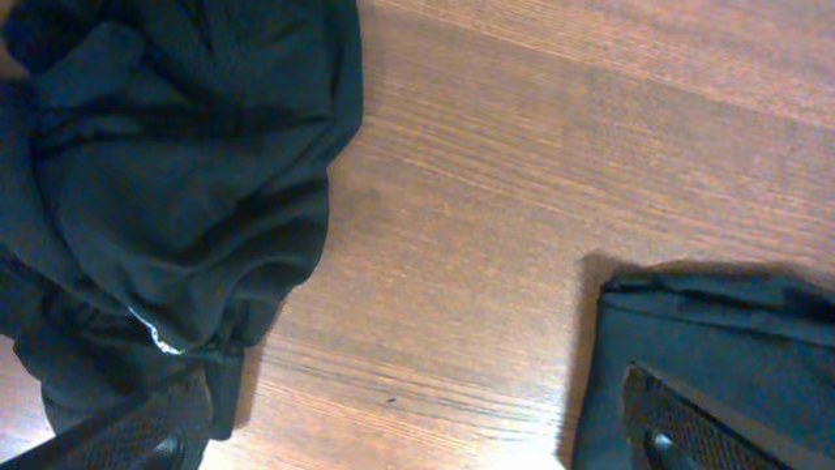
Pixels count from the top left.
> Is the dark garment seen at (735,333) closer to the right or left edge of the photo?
right
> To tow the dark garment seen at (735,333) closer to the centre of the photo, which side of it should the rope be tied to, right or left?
left
